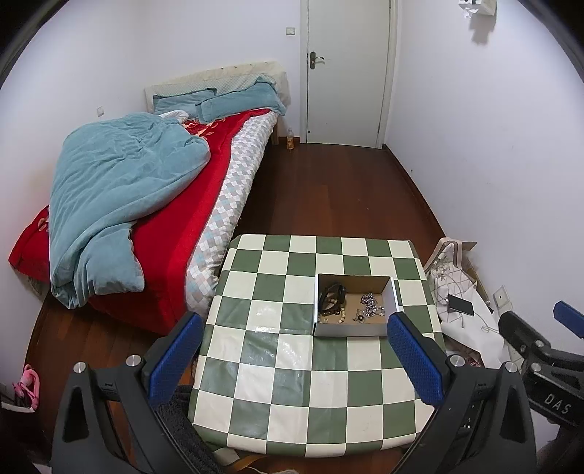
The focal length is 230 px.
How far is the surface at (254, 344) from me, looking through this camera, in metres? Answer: The surface at (254, 344) sits about 0.448 m away.
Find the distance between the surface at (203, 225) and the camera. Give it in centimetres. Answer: Somewhere near 66.3 cm.
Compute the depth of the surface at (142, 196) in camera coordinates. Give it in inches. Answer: It's 24.1 in away.
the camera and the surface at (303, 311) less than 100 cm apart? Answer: yep
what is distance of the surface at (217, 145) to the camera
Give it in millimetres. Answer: Around 1057 mm.
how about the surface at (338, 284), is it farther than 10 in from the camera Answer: yep
